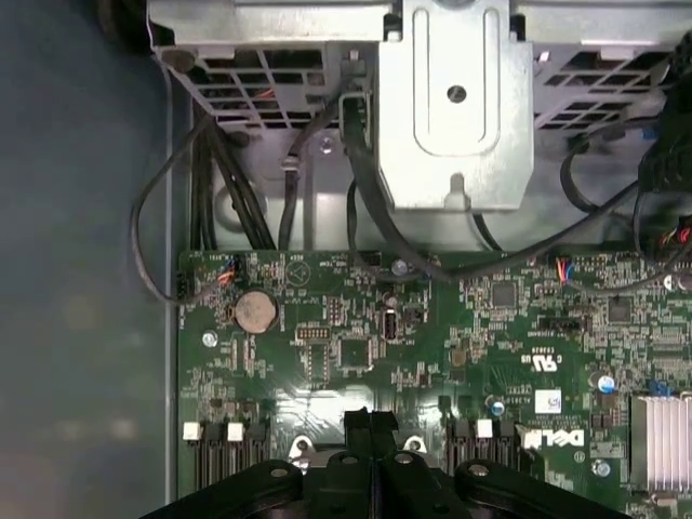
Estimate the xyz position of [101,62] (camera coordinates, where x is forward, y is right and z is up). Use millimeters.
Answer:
(151, -87, 72)

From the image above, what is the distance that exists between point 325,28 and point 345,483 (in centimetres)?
13.2

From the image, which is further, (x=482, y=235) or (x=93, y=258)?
(x=482, y=235)

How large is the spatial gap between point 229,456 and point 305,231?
0.120 meters

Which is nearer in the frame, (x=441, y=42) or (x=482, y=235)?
(x=441, y=42)

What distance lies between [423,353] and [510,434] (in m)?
0.054

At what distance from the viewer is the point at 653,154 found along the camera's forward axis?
16.4 cm

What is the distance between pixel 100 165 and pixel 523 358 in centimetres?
20.5

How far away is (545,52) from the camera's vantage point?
0.140 meters

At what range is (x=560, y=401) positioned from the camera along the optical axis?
8.40 inches

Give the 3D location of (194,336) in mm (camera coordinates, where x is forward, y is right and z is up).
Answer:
(215, -77, -36)

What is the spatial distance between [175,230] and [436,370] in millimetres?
149

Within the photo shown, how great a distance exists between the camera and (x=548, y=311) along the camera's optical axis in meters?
0.214

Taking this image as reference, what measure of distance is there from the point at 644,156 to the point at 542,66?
60mm

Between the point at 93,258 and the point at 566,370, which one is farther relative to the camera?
the point at 566,370

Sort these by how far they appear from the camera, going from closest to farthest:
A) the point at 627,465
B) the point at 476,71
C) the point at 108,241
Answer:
the point at 476,71
the point at 108,241
the point at 627,465

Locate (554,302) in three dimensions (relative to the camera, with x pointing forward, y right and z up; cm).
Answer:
(21.4, 10.5, -1.9)

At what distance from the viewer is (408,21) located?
0.133m

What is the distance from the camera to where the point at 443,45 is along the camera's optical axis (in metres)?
0.133

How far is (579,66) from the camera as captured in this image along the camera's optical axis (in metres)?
0.151

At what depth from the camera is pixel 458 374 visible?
21.4cm

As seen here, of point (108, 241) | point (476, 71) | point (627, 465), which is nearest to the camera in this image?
point (476, 71)

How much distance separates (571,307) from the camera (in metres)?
0.213
